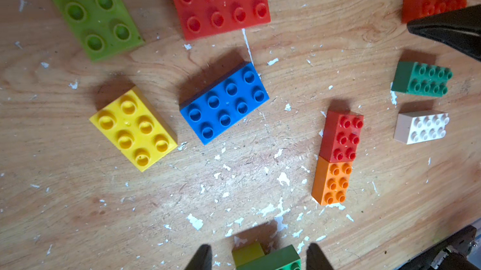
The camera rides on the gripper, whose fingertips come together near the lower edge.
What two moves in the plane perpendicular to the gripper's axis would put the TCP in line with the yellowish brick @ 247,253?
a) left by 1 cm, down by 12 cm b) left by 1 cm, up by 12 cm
a)

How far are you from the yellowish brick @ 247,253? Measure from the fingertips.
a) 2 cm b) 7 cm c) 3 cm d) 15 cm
d)

